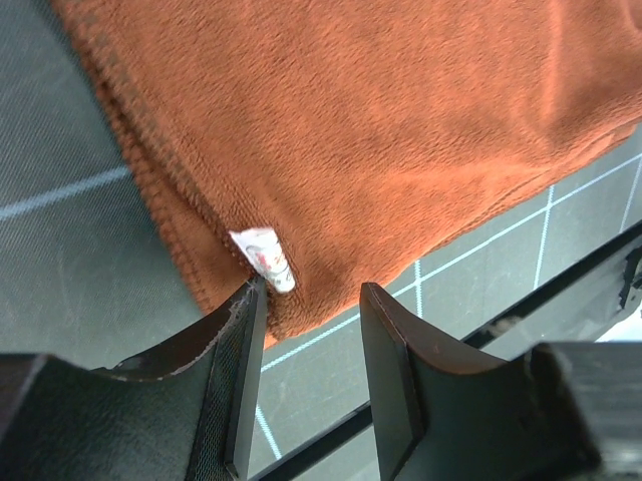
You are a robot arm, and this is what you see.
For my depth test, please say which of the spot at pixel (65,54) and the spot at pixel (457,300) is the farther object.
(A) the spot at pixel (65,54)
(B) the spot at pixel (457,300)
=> (B)
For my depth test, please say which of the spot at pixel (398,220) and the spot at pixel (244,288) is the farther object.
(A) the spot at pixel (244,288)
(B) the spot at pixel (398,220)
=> (B)
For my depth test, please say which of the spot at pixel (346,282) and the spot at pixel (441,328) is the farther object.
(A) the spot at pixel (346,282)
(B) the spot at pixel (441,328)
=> (B)
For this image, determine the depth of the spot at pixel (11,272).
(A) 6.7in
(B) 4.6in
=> (B)
